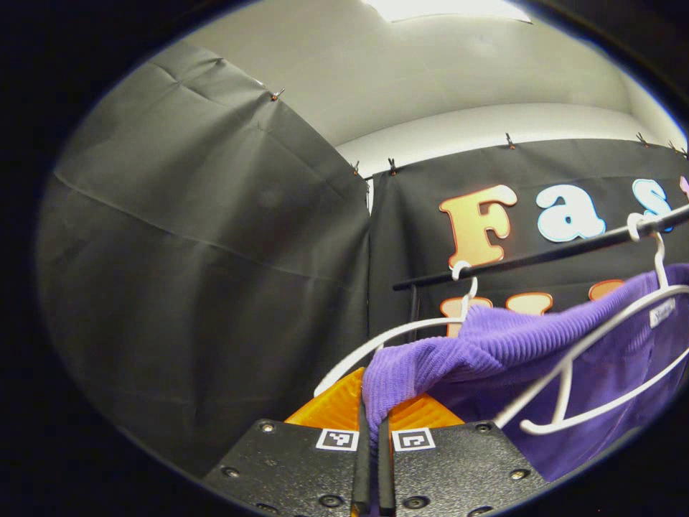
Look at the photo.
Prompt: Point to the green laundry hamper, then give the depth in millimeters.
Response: There isn't a green laundry hamper in this view.

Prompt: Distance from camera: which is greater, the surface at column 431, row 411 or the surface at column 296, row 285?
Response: The surface at column 296, row 285

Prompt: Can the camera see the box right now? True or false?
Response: False

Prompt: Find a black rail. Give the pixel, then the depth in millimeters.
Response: column 564, row 250, 154 millimeters

